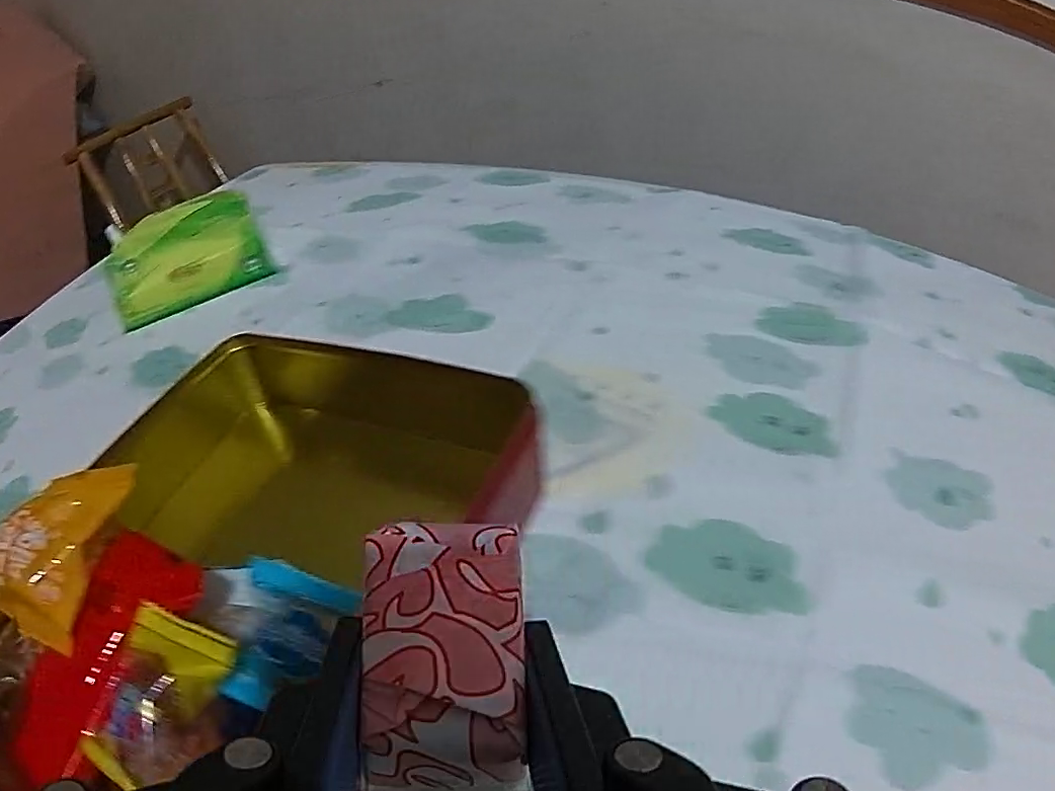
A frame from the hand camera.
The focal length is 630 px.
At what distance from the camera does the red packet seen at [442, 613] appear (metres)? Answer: Looks like 0.109 metres.
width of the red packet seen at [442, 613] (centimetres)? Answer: My estimate is 2.8 centimetres.
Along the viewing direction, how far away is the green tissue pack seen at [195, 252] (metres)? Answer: Its depth is about 0.440 metres.
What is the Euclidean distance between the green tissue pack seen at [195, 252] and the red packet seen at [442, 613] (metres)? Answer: I'd say 0.429 metres.
